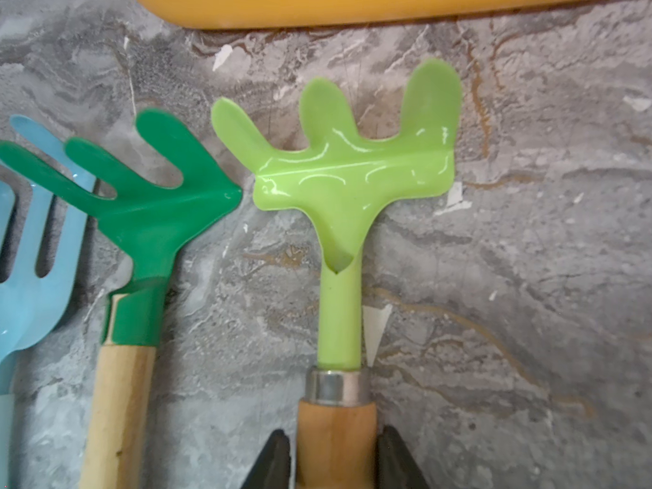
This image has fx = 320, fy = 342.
sideways + vertical offset from gripper axis to the dark-green rake at 146,206
In mm, please. A rough figure will do.
=> 80 to the left, then 49 up
Compute the depth of the dark-green rake at 146,206 in camera coordinates. In mm, please. A rough figure will do. Leave out the unit.
=> 133
